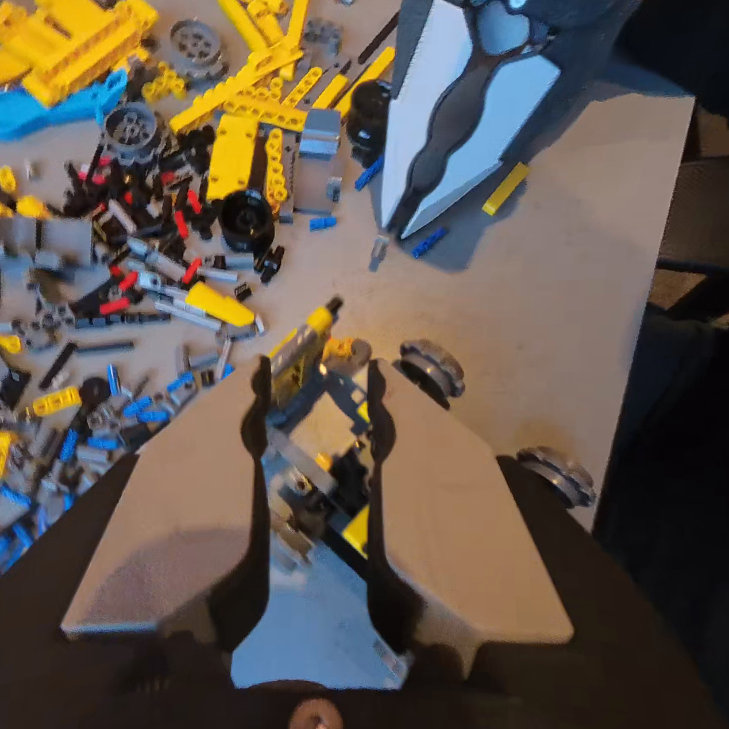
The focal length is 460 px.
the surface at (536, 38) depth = 230 millimetres
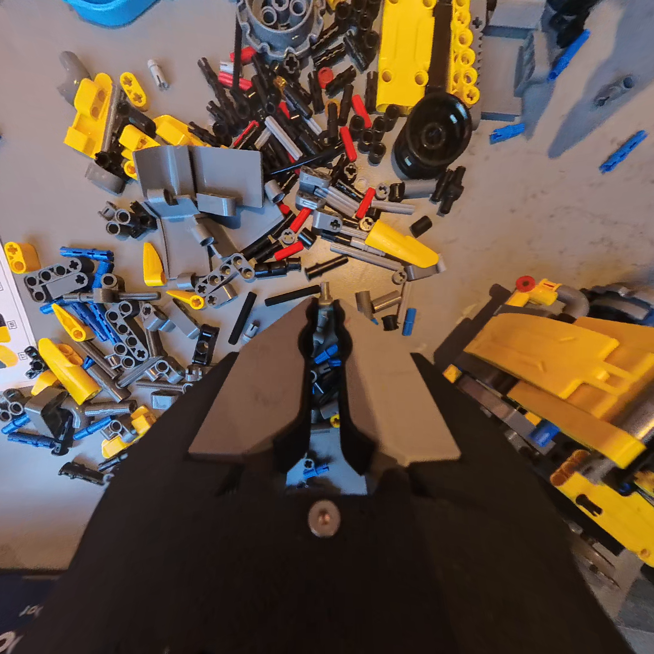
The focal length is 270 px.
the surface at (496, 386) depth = 116 millimetres
